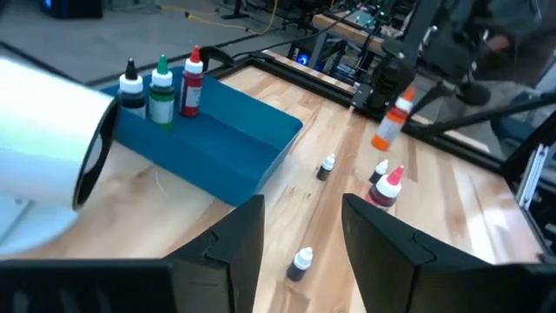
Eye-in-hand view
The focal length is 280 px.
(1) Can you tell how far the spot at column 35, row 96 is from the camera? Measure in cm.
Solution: 21.2
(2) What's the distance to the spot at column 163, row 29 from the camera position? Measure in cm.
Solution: 347.3
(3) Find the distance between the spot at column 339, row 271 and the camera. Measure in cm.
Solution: 35.3
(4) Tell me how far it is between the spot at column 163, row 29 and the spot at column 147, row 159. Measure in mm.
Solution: 3687
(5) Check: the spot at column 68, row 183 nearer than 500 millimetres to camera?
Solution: Yes
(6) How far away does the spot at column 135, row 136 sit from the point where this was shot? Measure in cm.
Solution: 38.8
